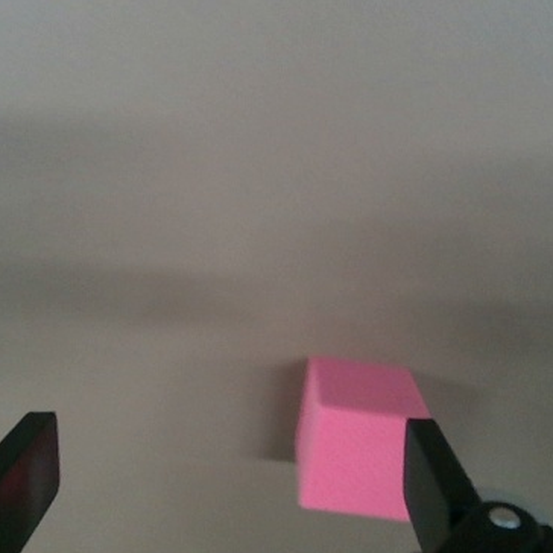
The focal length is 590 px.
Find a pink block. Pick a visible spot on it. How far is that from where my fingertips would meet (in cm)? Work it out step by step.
Where the fingertips would meet: at (232, 446), depth: about 16.4 cm
Pink block: at (357, 406), depth: about 30.1 cm
Ahead = object depth - fingertip depth = 30.1 - 16.4 = 13.7 cm
Right of the fingertips: about 5.6 cm
Down from the fingertips: about 3.1 cm
Straight-line distance = sqrt(ahead^2 + right^2 + down^2) = sqrt(13.7^2 + 5.6^2 + 3.1^2) = 15.1 cm
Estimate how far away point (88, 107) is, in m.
0.307
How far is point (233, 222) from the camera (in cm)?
32.6
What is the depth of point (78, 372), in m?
0.359
